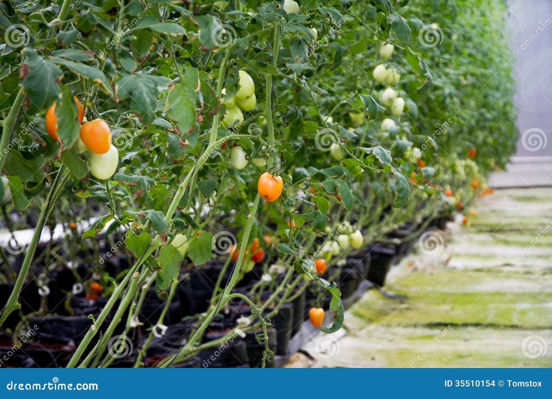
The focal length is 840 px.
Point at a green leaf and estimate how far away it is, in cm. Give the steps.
Pixel: (40, 80)
Opposite edges: (33, 48), (44, 109)
Size in pixels = √((44 - 33)² + (109 - 48)²) = 62 px
Physical size ≈ 7.1 cm
Depth = focal length · physical size / size in pixels = 840 · 7.1 / 62 = 96.2 cm
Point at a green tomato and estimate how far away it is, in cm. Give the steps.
Pixel: (104, 163)
Opposite edges: (92, 174), (116, 148)
Size in pixels = √((116 - 92)² + (174 - 148)²) = 35 px
Physical size ≈ 4.9 cm
Depth = focal length · physical size / size in pixels = 840 · 4.9 / 35 = 117.6 cm
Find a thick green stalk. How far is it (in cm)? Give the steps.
Pixel: (107, 309)
Opposite edges: (68, 367), (154, 244)
Size in pixels = √((154 - 68)² + (367 - 244)²) = 150 px
Physical size ≈ 24.9 cm
Depth = focal length · physical size / size in pixels = 840 · 24.9 / 150 = 139.4 cm
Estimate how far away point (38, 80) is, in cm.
95.8
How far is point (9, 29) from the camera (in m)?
1.090
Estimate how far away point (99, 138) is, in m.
1.092
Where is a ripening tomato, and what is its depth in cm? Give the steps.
Pixel: (54, 118)
Opposite edges: (46, 127), (81, 105)
Size in pixels = √((81 - 46)² + (127 - 105)²) = 41 px
Physical size ≈ 5.3 cm
Depth = focal length · physical size / size in pixels = 840 · 5.3 / 41 = 108.6 cm
